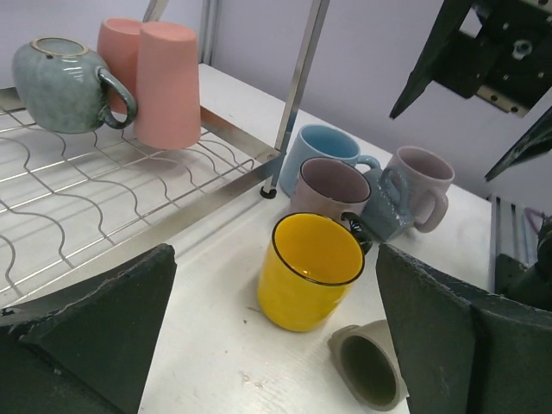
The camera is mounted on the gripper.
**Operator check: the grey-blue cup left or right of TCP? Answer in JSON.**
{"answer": "left"}

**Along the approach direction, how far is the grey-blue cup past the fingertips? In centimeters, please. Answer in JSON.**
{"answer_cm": 25}

